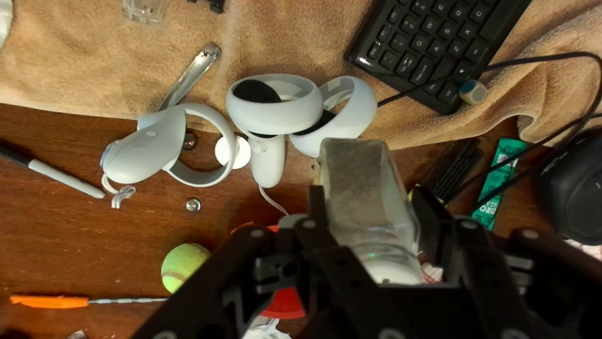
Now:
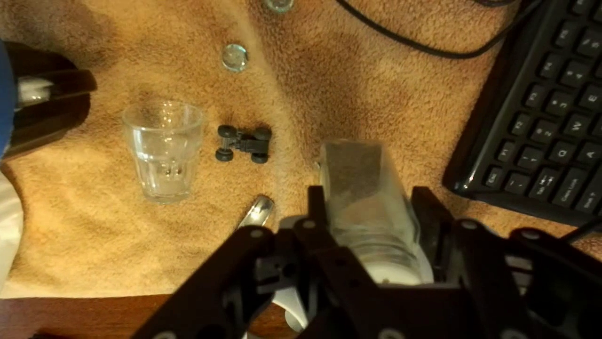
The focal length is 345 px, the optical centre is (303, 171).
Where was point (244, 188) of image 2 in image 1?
[200, 34]
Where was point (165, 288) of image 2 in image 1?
[121, 112]
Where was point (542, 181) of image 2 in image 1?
[404, 62]
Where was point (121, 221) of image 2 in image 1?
[95, 43]
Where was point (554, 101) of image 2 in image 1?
[417, 3]
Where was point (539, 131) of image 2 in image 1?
[406, 22]
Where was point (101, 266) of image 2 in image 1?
[70, 81]
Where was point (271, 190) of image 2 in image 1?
[220, 40]
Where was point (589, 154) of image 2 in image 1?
[435, 48]
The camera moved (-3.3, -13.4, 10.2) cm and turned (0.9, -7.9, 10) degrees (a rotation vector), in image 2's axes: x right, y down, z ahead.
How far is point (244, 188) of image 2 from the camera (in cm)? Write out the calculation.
In image 1: (200, 34)
Lens distortion: small
Corrected for the turn = (200, 34) rotated by (-0.9, 7.9, -10) degrees = (230, 60)
Disparity in y = 60 - 188 = -128 px
Pixels from centre = 60 - 171 = -111 px
Depth = (focal length · move down - pixels from centre · move ahead) / disparity = (345 · (-13.4) - (-111) · 10.2) / (-128) = (-4623 - (-1132.2)) / (-128) = -3490.8 / (-128) = 27.3 cm
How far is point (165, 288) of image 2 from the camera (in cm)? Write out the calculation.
In image 1: (121, 112)
Lens distortion: small
Corrected for the turn = (121, 112) rotated by (-0.9, 7.9, -10) degrees = (172, 147)
Disparity in y = 147 - 288 = -141 px
Pixels from centre = 147 - 171 = -24 px
Depth = (focal length · move down - pixels from centre · move ahead) / disparity = (345 · (-13.4) - (-24) · 10.2) / (-141) = (-4623 - (-244.8)) / (-141) = -4378.2 / (-141) = 31.1 cm
